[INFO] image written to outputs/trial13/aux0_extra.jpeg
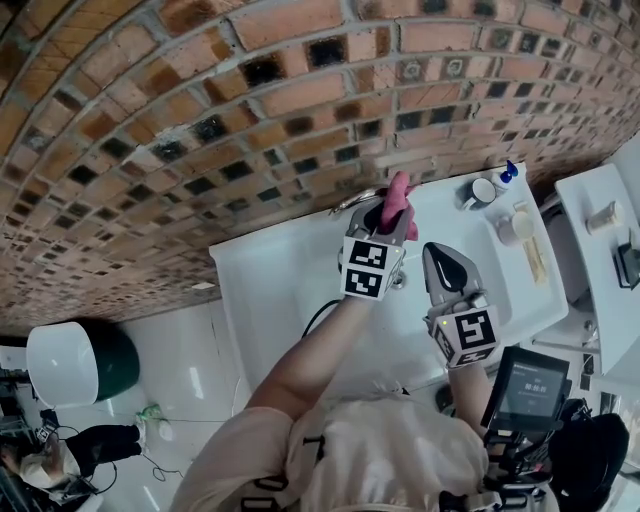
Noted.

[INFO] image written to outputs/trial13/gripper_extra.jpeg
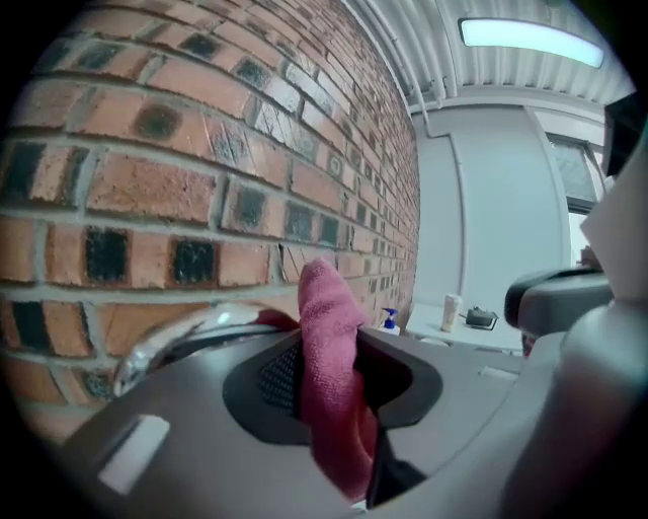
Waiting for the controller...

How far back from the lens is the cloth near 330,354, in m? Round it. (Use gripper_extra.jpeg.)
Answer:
Close to 0.07 meters.
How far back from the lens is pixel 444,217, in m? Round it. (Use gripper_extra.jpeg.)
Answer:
Close to 1.03 meters.
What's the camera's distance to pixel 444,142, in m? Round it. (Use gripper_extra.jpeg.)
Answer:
The depth is 1.00 meters.
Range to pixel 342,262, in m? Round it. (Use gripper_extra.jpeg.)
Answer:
Approximately 0.30 meters.
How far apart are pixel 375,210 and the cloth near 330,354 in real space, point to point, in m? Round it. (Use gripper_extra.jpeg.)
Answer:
approx 0.40 meters
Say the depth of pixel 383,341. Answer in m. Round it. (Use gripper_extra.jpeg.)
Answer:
It's about 0.07 meters away.
